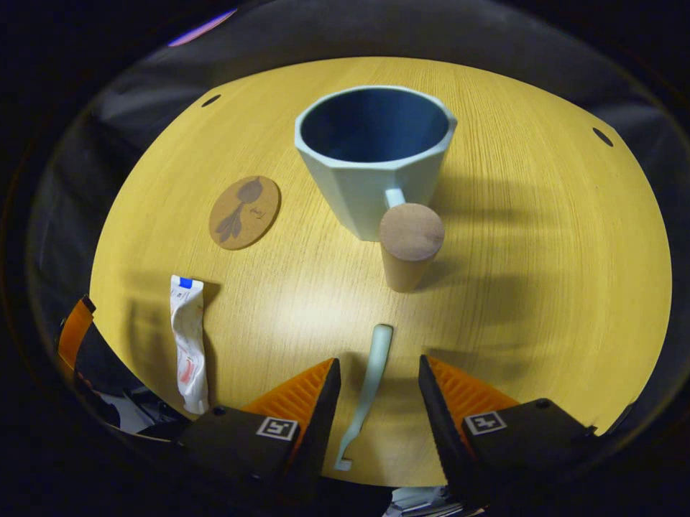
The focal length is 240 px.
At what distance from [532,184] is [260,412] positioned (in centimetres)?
29.4

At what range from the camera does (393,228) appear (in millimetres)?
71

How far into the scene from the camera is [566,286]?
0.133 meters

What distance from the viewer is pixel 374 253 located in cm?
17.5

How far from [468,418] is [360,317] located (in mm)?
113

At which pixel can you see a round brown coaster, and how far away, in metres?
[244, 212], 0.206 metres

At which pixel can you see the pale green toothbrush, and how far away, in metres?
(374, 373), 0.144 metres

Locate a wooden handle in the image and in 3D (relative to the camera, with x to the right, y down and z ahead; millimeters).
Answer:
(410, 244), at (20, -5, 69)

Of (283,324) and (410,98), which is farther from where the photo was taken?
(283,324)

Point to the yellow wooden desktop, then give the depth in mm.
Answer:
(548,273), 141 mm

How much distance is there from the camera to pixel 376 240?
17.1 cm

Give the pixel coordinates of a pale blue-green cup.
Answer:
(375, 158)

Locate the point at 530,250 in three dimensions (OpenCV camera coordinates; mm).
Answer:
(156, -9, 149)

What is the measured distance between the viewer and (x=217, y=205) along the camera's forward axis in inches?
8.54

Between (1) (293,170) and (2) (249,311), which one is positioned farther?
(1) (293,170)

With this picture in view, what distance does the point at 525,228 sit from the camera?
6.09 inches

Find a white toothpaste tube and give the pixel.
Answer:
(188, 345)

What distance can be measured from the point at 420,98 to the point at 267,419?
0.193 m

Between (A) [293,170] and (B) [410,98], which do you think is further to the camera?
(A) [293,170]

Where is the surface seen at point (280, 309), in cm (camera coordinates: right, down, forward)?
(-5.3, 4.6, 17.7)

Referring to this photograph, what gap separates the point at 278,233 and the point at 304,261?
0.040 metres

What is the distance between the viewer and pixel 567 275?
0.135 meters

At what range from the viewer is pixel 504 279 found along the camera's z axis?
0.149 m
